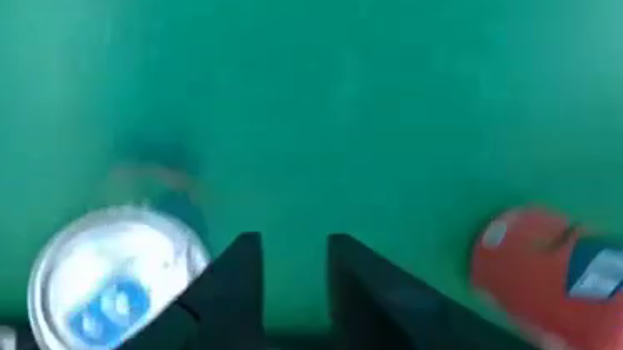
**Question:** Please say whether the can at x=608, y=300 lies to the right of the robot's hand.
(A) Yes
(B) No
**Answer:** A

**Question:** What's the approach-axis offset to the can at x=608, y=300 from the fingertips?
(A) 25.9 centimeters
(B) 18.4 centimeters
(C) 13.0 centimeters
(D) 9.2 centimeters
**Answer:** D

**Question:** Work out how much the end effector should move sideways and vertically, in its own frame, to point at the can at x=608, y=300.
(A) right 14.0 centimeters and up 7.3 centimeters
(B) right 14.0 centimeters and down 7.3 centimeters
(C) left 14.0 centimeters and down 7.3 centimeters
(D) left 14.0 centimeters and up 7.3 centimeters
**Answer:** B

